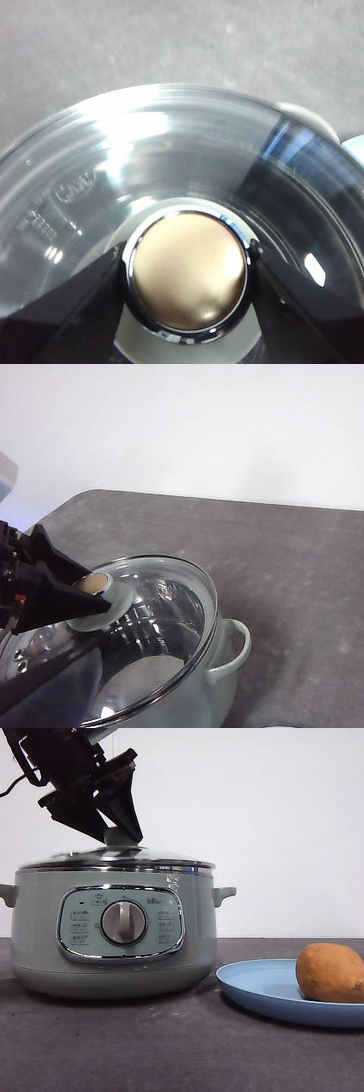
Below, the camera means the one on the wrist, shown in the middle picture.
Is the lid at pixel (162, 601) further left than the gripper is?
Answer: yep
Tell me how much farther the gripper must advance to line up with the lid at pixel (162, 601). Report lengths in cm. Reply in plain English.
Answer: Ignoring sideways offset, the lid at pixel (162, 601) is ahead of the fingertips along the tool axis by 34.3 centimetres.
